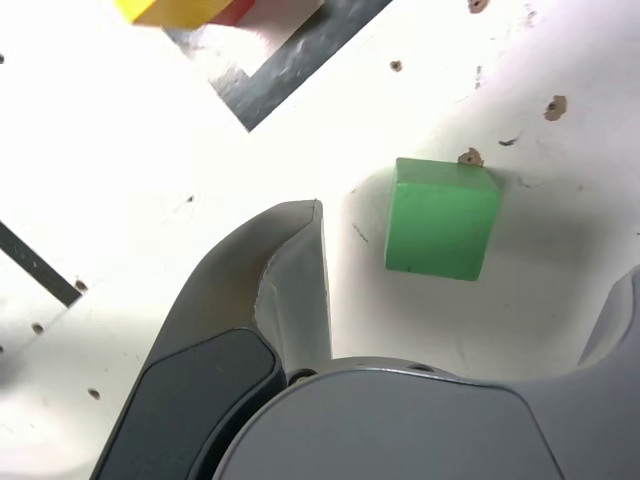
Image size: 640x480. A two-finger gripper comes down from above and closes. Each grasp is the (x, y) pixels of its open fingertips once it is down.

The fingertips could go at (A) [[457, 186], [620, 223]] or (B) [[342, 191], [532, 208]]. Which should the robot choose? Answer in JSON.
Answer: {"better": "B", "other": "finger_hits_object"}

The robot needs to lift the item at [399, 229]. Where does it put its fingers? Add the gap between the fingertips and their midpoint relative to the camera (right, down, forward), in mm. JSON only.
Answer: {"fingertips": [[367, 201], [501, 213]], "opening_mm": 61, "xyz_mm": [55, -16, 184]}

